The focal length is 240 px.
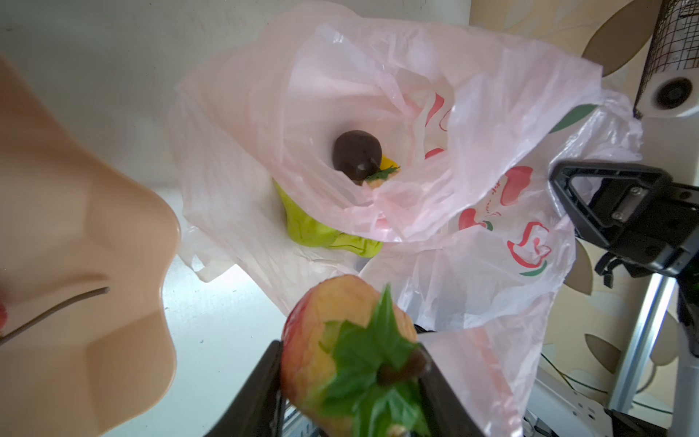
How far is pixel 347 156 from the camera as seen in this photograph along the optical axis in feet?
0.96

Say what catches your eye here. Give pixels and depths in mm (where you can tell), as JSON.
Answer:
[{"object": "red strawberry", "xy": [332, 341], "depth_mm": 68}, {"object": "pale pink plastic bag", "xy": [377, 95]}, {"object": "yellow fruit", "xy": [388, 162]}, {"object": "dark purple fruit", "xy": [355, 153], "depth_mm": 288}]

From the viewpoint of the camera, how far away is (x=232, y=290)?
0.24 m

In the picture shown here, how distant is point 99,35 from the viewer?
15.1cm

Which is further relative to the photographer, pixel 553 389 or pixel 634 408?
pixel 634 408

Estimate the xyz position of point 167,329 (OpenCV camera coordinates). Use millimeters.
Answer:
(-116, 67, 156)

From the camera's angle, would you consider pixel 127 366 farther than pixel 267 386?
Yes

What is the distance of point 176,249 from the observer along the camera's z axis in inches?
5.74

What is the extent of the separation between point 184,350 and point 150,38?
23.4 centimetres

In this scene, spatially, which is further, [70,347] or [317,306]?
[70,347]

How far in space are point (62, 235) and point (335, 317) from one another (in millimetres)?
179

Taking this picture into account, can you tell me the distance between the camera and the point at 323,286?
0.08 m

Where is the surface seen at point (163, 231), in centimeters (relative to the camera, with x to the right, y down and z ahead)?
(-10.7, 0.7, 14.1)

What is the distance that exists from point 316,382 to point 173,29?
235 millimetres

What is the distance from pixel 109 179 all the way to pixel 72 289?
7.5cm

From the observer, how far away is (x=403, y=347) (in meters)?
0.07

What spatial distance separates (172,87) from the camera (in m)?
0.18

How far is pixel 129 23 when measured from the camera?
160mm
